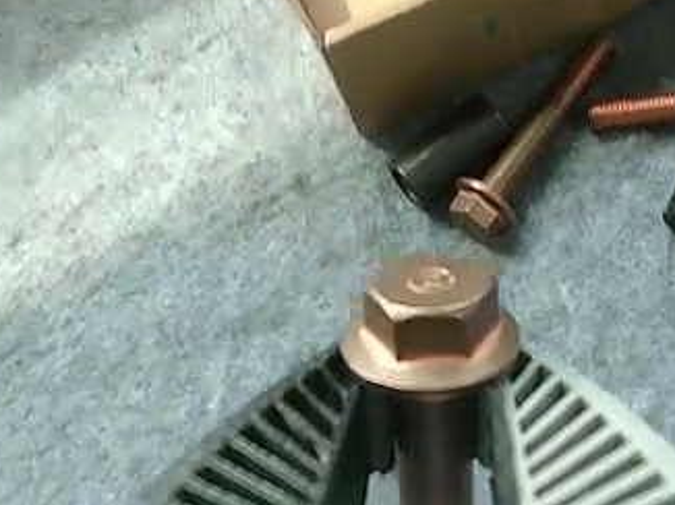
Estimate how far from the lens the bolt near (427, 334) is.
11.6 centimeters
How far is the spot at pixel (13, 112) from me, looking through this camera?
32.8 centimeters
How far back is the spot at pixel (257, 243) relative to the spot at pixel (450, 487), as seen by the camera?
16.6 centimeters
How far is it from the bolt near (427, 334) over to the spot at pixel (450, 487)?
2.3 centimeters
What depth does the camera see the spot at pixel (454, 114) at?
27.5 centimeters
